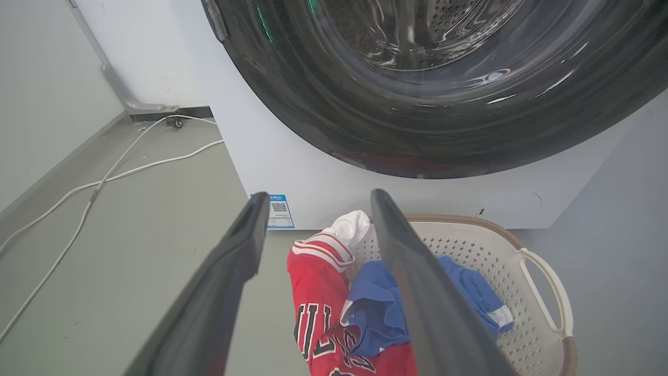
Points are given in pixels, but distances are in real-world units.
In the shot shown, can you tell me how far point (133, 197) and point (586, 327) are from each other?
1088 mm

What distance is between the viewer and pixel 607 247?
1.623ft

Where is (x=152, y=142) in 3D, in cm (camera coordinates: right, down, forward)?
(-68.0, -14.5, 94.9)

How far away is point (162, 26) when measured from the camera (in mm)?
819

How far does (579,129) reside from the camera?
294 millimetres

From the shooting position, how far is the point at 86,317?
485mm

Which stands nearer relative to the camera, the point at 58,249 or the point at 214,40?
the point at 214,40

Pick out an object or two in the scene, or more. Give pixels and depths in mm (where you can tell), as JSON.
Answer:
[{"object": "metal hinge", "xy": [214, 19], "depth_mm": 254}, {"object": "white cable", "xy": [104, 180]}]

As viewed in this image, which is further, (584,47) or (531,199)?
(531,199)

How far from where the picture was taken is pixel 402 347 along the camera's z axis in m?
0.324

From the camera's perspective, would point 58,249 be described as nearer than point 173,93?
Yes

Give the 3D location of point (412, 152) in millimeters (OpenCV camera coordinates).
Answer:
(107, -38, 338)

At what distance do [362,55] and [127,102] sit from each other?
107.6 cm

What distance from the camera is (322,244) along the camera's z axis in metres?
0.374

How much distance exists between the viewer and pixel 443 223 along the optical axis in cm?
41.5

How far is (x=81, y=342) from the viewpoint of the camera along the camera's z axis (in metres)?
0.450

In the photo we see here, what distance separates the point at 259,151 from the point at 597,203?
0.777 m

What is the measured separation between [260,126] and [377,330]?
32.7 cm
